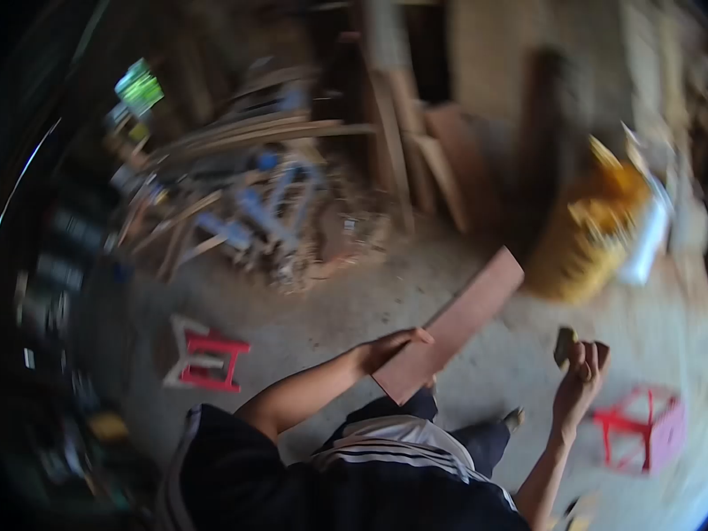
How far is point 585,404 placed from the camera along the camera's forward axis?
0.233 meters

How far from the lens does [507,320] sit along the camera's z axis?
3.668 ft

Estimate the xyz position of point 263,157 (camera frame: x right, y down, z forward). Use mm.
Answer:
(-514, -601, 1387)

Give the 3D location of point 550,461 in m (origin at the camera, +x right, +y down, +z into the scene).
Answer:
(0.275, 0.282, 0.233)

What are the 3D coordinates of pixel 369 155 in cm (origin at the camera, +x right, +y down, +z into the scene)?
(8.4, -63.9, 148.6)

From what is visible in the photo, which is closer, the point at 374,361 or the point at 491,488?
the point at 491,488

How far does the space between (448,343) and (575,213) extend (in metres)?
0.695

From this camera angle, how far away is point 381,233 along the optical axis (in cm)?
152.0

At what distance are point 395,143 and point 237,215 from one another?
0.851 metres

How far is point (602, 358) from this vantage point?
246 mm

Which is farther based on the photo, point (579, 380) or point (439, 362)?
point (439, 362)

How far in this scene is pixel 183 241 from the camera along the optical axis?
3.002 ft

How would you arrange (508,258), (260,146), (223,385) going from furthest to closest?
(223,385) → (260,146) → (508,258)

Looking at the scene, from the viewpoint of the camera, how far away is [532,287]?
106.9cm

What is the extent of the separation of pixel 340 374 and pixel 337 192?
4.629ft

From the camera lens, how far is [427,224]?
140.9 cm

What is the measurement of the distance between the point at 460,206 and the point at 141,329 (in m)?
2.829

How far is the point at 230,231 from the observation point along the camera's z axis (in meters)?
1.168

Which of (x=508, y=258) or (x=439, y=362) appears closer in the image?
(x=439, y=362)

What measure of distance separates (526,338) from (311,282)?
1.211m

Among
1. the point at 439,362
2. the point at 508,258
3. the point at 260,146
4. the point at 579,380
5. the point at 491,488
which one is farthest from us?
the point at 260,146

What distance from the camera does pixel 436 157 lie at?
1.277 metres

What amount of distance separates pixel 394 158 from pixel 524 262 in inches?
32.42
